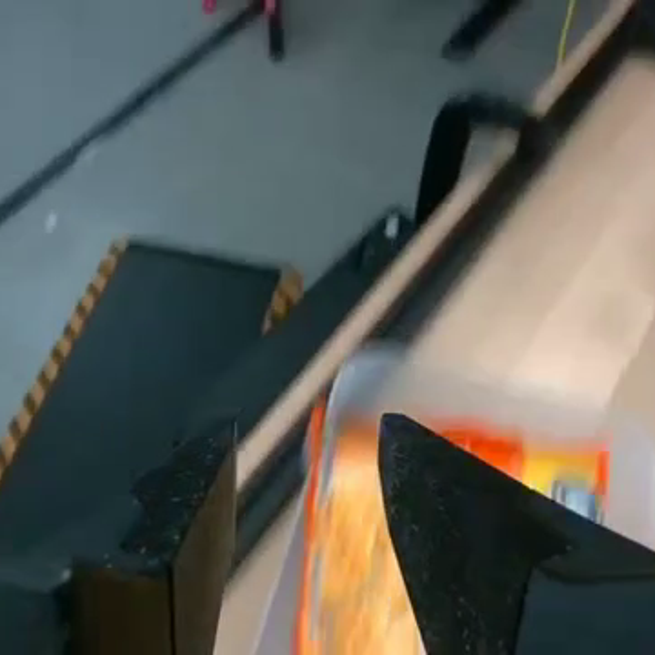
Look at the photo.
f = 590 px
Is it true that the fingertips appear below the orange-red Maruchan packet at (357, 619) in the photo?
no
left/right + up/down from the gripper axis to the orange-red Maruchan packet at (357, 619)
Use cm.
2.4 centimeters right, then 9.7 centimeters down
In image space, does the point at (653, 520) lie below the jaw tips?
yes
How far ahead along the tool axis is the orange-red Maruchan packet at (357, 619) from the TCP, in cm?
5.1 centimeters
